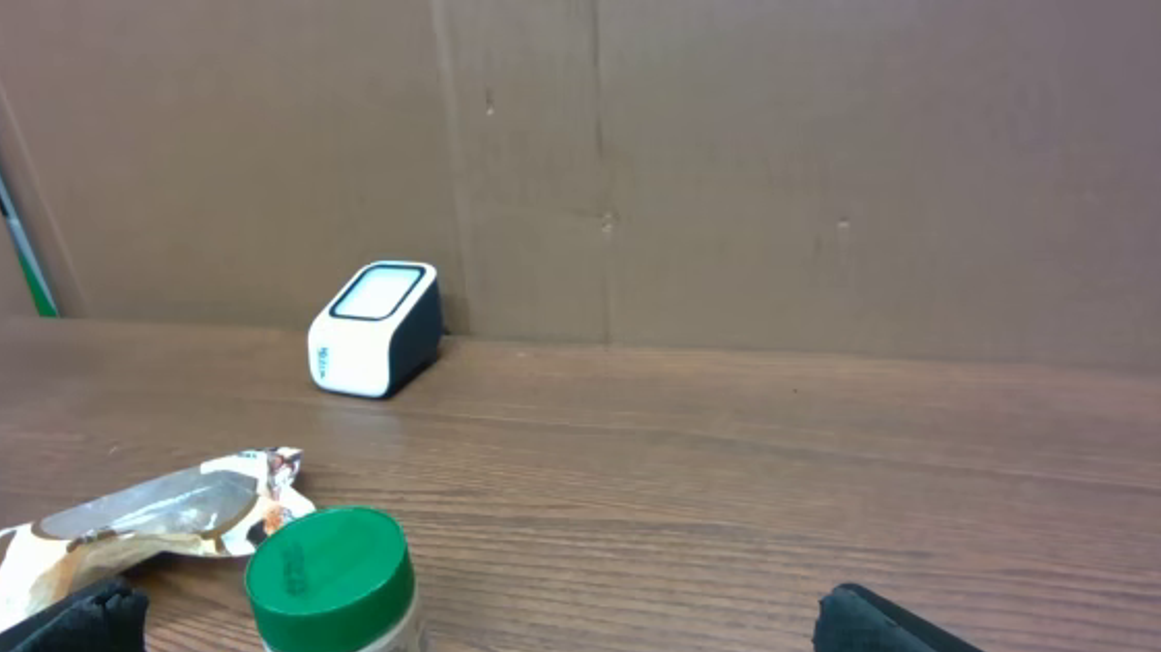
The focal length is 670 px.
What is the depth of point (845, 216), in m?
0.531
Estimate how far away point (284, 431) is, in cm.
55.9
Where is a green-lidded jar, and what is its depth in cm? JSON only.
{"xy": [330, 576], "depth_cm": 26.4}
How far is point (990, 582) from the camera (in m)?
0.332
